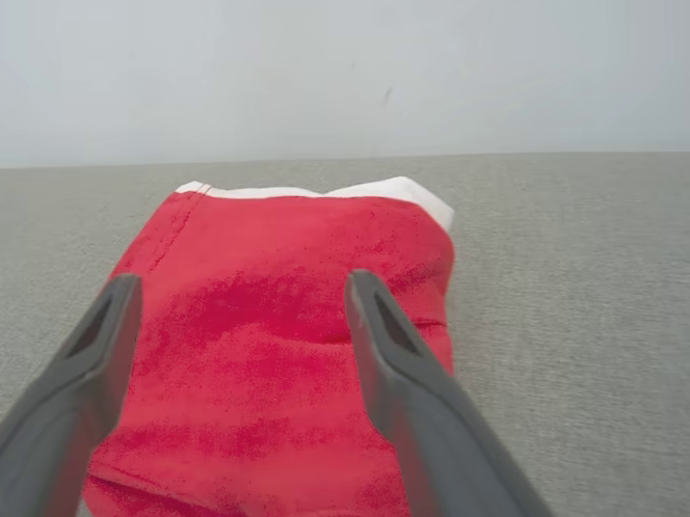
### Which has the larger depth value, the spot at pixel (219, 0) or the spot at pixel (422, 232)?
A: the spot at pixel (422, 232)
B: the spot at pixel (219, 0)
B

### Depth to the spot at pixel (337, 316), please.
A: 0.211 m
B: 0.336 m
A

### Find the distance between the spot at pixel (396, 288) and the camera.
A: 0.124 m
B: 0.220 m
B

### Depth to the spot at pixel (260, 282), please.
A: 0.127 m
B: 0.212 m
B

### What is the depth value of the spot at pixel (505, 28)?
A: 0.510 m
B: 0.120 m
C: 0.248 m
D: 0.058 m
A

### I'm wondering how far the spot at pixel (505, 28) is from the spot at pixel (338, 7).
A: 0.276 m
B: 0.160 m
B

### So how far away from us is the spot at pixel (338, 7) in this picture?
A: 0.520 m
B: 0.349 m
A

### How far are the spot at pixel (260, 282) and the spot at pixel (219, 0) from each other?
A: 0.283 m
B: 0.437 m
B

